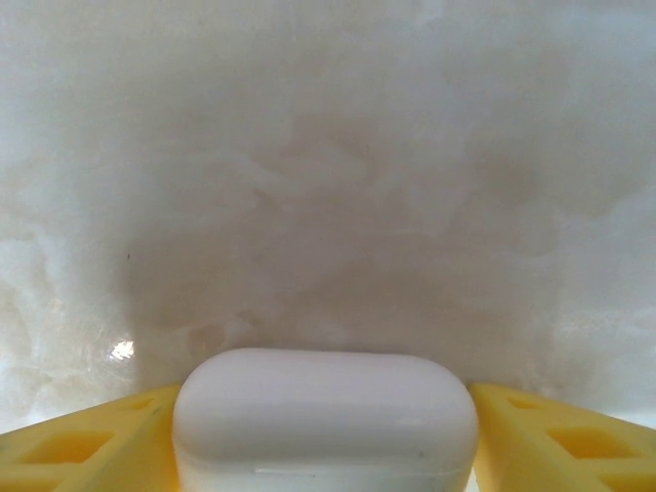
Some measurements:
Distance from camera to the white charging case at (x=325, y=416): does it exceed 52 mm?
Yes.
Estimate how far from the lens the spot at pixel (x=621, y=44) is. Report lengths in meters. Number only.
0.068
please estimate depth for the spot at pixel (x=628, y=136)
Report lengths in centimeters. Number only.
7.3
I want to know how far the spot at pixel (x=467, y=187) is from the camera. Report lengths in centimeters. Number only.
7.6
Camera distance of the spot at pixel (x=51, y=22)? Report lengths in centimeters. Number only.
6.7
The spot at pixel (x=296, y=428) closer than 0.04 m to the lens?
No.
